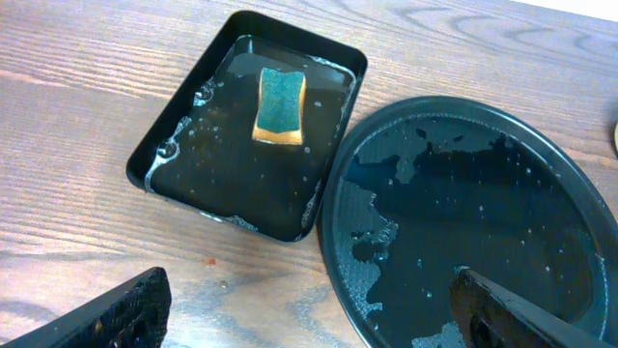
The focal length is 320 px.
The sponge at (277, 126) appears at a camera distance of 34.7 centimeters.
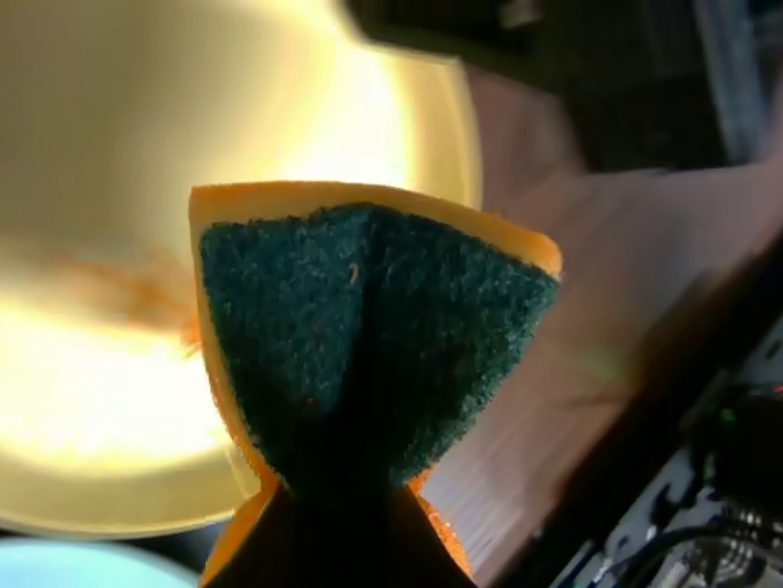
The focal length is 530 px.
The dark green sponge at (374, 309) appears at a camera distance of 7.3 centimeters.
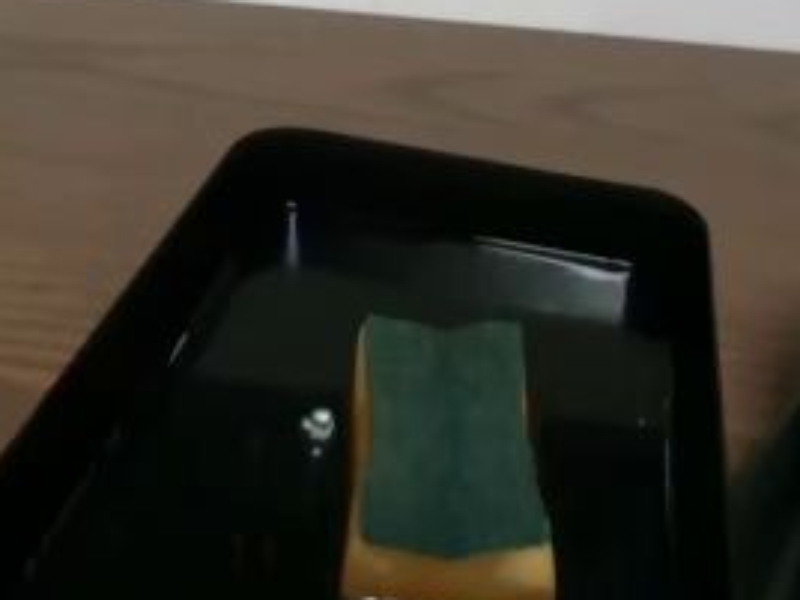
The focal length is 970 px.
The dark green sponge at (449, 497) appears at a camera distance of 26.0 centimeters.
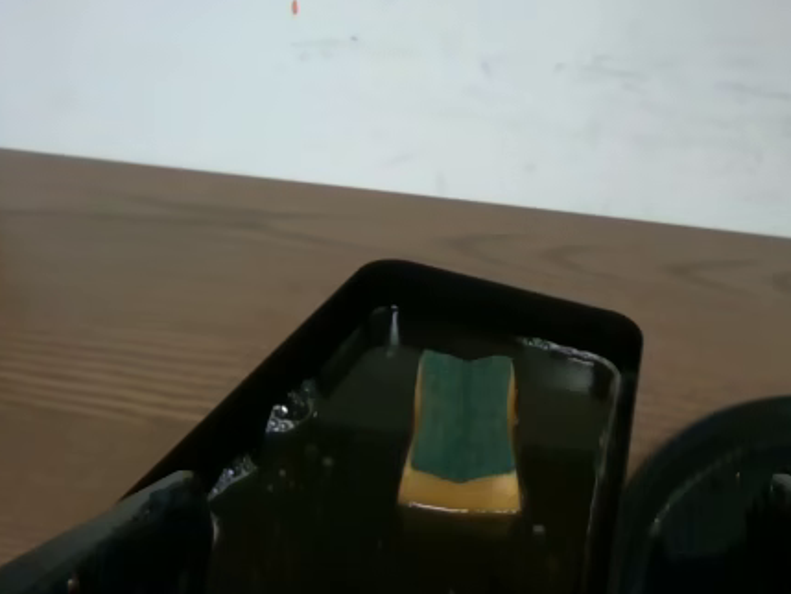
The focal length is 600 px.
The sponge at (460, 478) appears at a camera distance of 26.9 centimeters.
